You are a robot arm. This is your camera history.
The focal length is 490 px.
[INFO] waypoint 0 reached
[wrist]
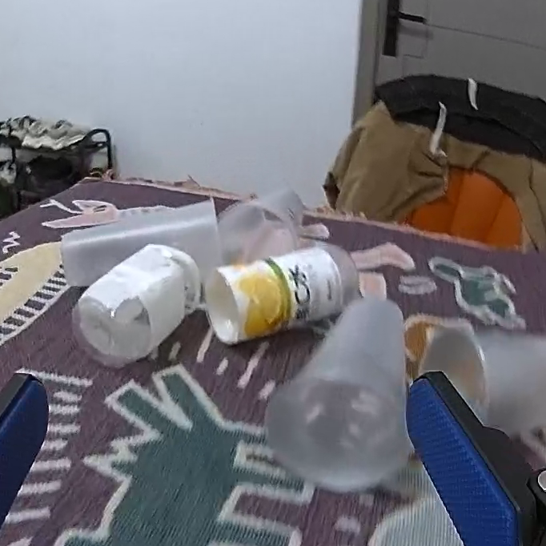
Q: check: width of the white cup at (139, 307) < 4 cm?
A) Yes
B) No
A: B)
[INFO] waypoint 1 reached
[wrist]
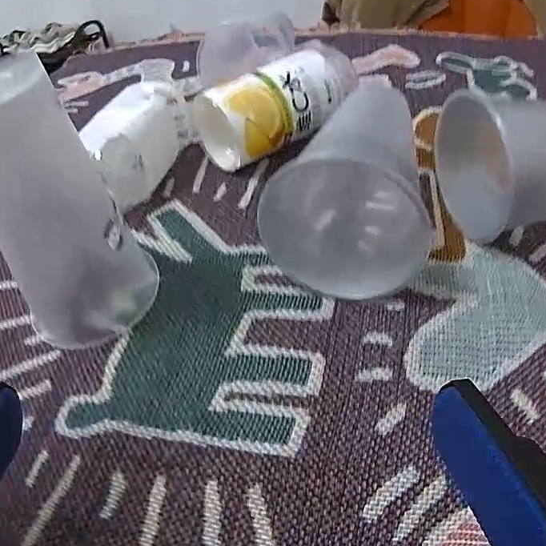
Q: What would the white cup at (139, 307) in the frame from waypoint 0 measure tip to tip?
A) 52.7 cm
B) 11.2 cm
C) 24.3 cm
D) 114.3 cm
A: B)
